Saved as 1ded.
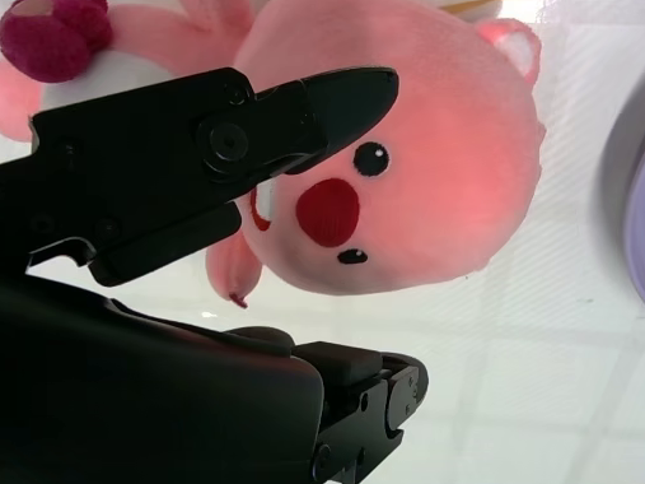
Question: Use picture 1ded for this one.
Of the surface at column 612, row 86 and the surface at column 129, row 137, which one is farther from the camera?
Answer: surface at column 612, row 86

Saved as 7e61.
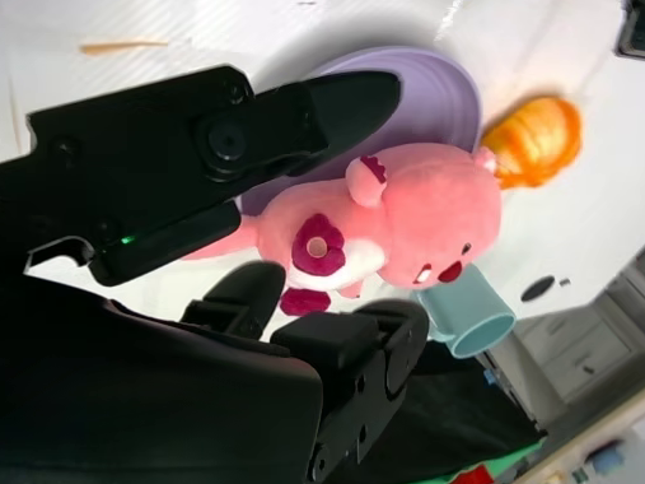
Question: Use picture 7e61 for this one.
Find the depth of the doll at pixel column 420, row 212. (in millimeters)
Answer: 334

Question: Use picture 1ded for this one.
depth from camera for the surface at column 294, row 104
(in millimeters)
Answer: 91

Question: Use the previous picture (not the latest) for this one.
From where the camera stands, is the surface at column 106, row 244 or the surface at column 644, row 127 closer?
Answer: surface at column 106, row 244

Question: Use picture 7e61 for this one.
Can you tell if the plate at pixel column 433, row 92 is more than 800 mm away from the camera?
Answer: no

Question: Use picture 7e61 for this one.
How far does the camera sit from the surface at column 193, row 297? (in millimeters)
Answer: 444

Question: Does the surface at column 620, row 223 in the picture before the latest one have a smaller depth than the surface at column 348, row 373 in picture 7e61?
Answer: no

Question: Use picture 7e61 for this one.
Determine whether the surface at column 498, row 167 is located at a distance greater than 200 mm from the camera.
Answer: yes

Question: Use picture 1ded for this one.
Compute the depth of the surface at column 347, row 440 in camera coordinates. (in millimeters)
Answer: 106

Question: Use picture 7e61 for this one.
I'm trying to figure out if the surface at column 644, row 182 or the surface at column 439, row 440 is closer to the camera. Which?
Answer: surface at column 644, row 182

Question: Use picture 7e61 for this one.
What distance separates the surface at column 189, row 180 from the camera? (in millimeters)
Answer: 81

